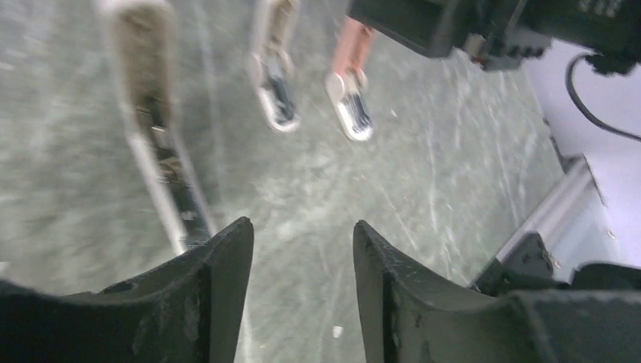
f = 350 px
Camera-to-stapler at <149, 112> range? Use meters.
~0.202 m
So how far away from us is the worktop at <426, 199> in this picture? Use meters.
~0.371 m
Which object lies further away from the lens, pixel <399, 335> or pixel <348, 309>?
pixel <348, 309>
Pick the nearer of pixel <112, 280> and pixel <493, 340>.
pixel <493, 340>
Please report the distance between the lens and pixel <205, 46>. Use meters.
~0.269 m
How far away from the viewer does pixel <34, 139> sit? Use meters.
~0.211 m
Determine the distance from the worktop at <426, 199> to pixel <112, 280>. Use meters.
~0.294 m
Report the point-to-point distance between the stapler at <149, 112> and pixel <348, 309>. Use meters.
~0.227 m
